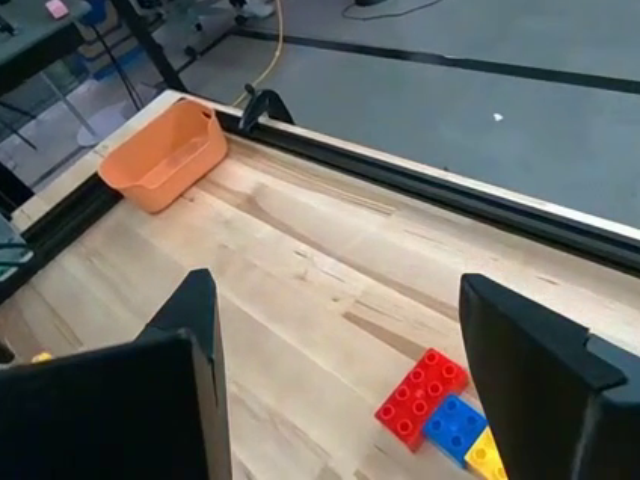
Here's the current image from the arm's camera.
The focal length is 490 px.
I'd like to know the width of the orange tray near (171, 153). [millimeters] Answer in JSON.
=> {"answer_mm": 159}
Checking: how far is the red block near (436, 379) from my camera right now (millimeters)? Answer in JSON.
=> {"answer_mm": 340}
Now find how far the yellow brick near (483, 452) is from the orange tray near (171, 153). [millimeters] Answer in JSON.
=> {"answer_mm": 558}
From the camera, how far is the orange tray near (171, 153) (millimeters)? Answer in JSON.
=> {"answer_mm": 684}
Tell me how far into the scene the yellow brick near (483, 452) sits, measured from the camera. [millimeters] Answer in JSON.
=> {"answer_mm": 299}
